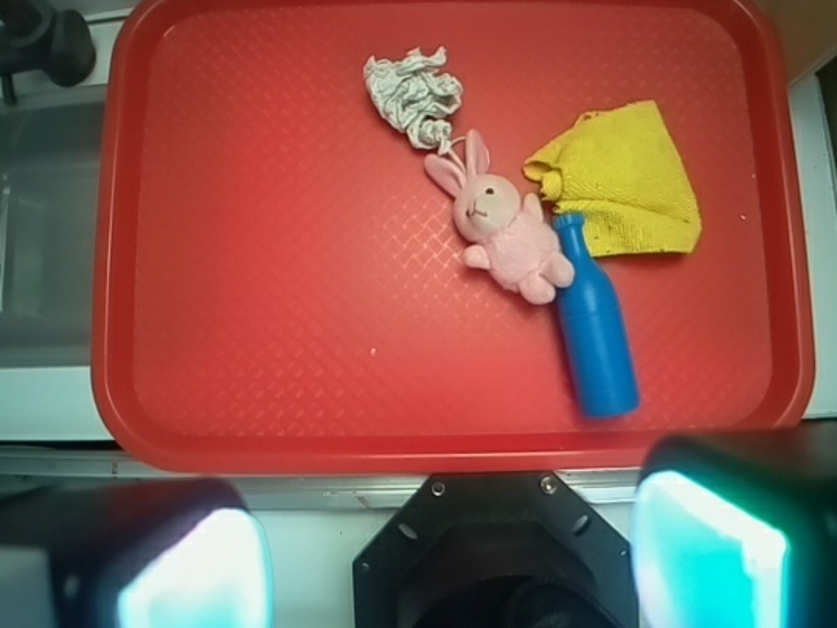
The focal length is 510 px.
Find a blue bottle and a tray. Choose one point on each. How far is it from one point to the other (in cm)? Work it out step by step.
Blue bottle: at (593, 322), depth: about 26.8 cm
Tray: at (261, 353), depth: about 29.4 cm
Gap across the image: about 18.5 cm
Depth gap = 29.4 - 26.8 = 2.6 cm
Distance = sqrt(gap across the image^2 + depth gap^2) = sqrt(18.5^2 + 2.6^2) = 18.7 cm
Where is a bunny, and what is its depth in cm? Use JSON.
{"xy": [502, 226], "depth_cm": 26.8}
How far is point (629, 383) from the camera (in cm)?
26.9
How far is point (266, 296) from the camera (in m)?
0.296
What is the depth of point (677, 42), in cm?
31.3
